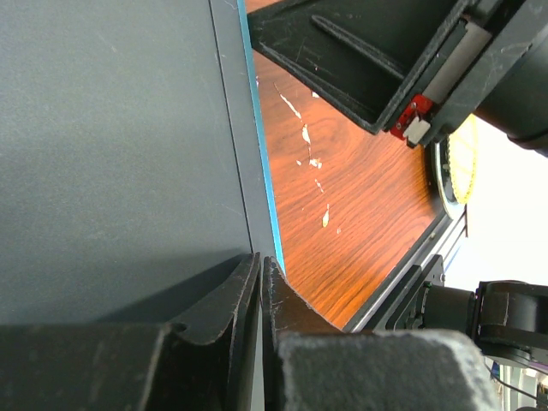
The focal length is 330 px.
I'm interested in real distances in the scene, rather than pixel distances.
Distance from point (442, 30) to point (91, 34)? Best guess: 4.4 in.
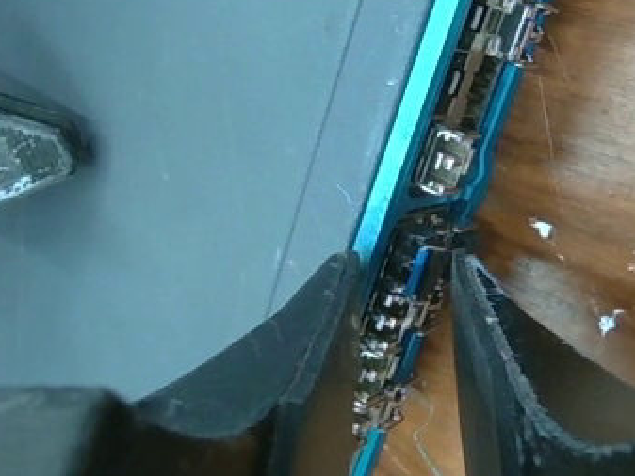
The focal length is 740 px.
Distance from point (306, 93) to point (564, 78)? Best guess: 2.3 in.
